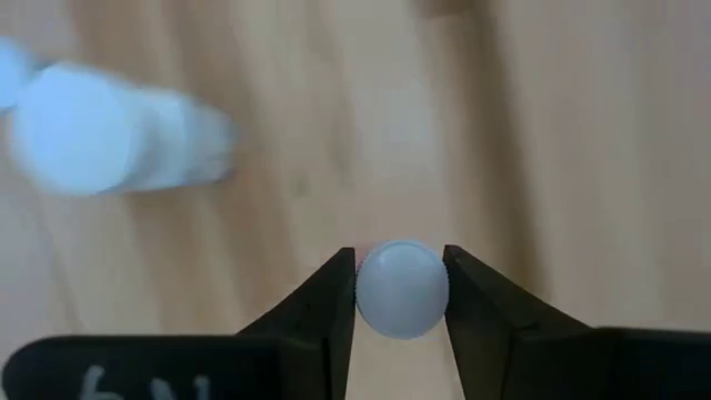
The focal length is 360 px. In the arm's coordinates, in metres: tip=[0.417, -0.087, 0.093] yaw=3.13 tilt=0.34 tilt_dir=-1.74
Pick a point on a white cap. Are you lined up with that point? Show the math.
White cap: at (402, 290)
Where the gripper would land: (397, 263)
Error right in the picture: about -0.001 m
Error up in the picture: about -0.004 m
Picture right, in the arm's axes = (cos(yaw), sin(yaw)) = (cos(3.13), sin(3.13)) = (-1.000, 0.012)
Picture up, in the arm's axes = (-sin(yaw), cos(yaw)) = (-0.012, -1.000)
Move = error right * picture right + error up * picture up = -0.001 * (-1.000, 0.012) + (-0.004) * (-0.012, -1.000) = (0.001, 0.004) m
Goal = tip + move = (0.417, -0.087) + (0.001, 0.004) = (0.418, -0.083) m
Length of the move = sqrt(0.001^2 + 0.004^2) = 0.004 m
Lined up (within 0.02 m)? 0.004 < 0.02, so yes
